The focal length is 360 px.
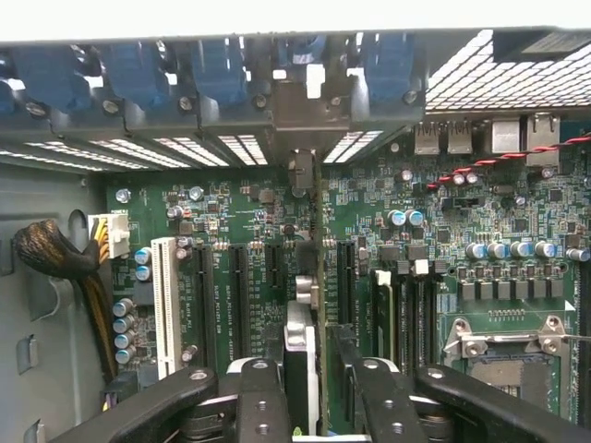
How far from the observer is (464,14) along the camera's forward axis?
5.8cm

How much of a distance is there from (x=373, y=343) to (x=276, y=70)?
0.544 ft

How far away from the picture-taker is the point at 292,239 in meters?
0.21

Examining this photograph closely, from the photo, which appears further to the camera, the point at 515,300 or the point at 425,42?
the point at 515,300

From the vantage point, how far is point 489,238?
0.21 meters

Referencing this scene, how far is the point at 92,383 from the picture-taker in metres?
0.20

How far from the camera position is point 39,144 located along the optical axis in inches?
4.54

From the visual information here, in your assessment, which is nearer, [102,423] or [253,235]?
[102,423]

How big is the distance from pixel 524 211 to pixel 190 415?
20.8 centimetres

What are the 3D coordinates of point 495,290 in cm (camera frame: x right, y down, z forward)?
(11.6, 3.7, 20.8)

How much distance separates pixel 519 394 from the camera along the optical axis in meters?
0.21

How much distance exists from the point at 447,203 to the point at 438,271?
3.9cm

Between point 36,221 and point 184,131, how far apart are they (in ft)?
0.34

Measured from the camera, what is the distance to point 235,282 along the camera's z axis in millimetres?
205

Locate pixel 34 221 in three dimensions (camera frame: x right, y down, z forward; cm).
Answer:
(-11.5, -0.2, 15.9)

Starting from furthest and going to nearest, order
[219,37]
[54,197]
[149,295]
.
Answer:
[149,295]
[54,197]
[219,37]

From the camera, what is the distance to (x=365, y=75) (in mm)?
89
